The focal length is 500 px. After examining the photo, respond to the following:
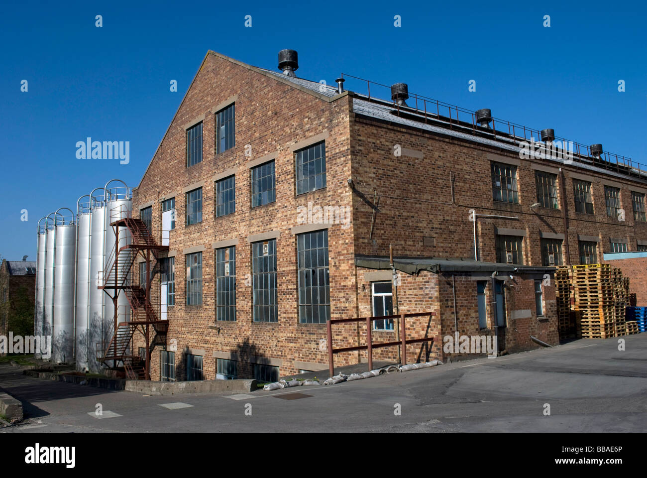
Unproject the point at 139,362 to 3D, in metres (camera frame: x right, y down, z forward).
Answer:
(-10.11, 6.78, 27.41)

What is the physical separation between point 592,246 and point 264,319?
17.6 m

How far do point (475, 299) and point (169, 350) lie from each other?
16.8 metres

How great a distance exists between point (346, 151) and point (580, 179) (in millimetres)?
15612

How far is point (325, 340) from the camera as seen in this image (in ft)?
53.4

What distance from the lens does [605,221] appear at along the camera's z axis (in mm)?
26609

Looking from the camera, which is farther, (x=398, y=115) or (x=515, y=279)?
(x=398, y=115)

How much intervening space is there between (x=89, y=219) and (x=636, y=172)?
37.5m

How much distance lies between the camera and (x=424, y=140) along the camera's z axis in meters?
17.9

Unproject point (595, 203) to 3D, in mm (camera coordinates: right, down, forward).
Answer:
(14211, -1859, 26125)

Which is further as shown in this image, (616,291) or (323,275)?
(616,291)

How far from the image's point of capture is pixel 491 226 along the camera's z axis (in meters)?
19.9

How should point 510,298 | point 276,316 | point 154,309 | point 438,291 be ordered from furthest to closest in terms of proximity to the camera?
point 154,309 > point 276,316 > point 510,298 > point 438,291

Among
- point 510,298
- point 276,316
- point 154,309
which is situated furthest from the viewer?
point 154,309

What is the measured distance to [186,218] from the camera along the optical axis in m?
24.8

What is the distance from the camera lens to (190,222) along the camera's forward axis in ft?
80.6

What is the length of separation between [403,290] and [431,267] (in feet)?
4.19

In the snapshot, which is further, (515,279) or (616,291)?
(616,291)

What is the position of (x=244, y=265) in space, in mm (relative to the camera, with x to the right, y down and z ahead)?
(-3217, 1066, 20391)

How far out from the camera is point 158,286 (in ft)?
87.6

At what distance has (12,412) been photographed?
8.80 metres

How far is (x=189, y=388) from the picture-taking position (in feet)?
41.6

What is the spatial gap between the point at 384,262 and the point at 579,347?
7.76 metres
